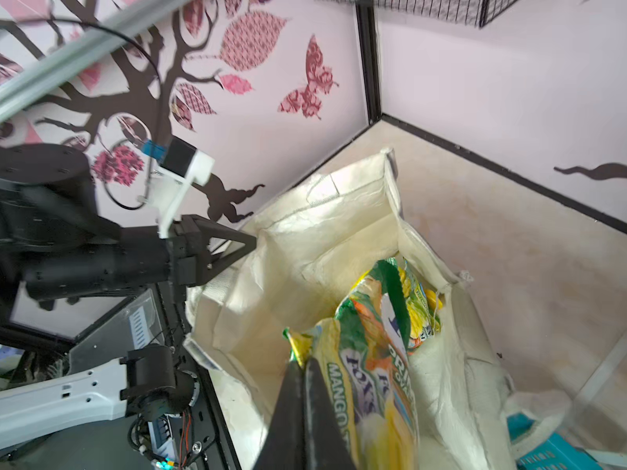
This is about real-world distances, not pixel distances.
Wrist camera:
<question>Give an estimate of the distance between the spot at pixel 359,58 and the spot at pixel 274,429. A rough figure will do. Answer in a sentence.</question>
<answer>distance from the spot at pixel 359,58 to the spot at pixel 274,429 is roughly 800mm</answer>
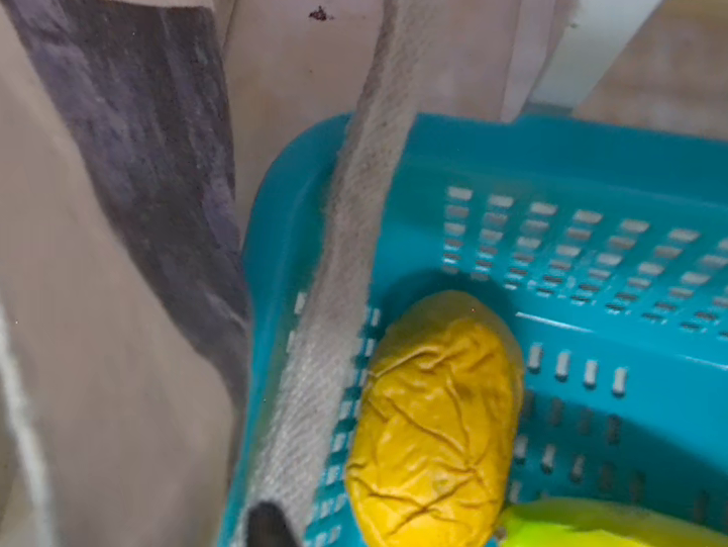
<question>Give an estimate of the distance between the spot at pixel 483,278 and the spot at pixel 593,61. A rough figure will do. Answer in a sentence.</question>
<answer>distance from the spot at pixel 483,278 to the spot at pixel 593,61 is roughly 121mm</answer>
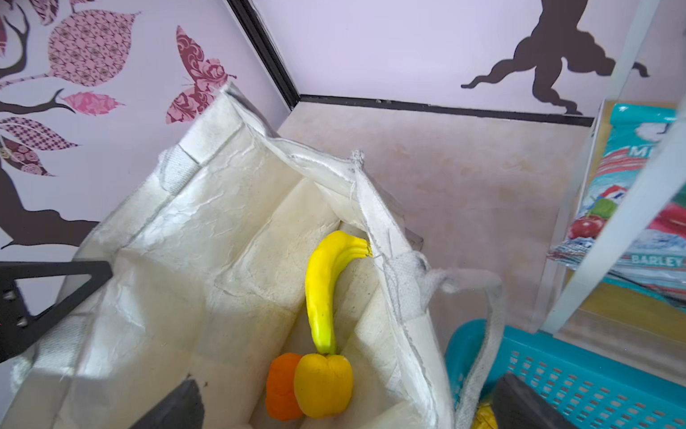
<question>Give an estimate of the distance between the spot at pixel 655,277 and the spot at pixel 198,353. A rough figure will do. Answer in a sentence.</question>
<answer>distance from the spot at pixel 655,277 to the spot at pixel 198,353 is roughly 414mm</answer>
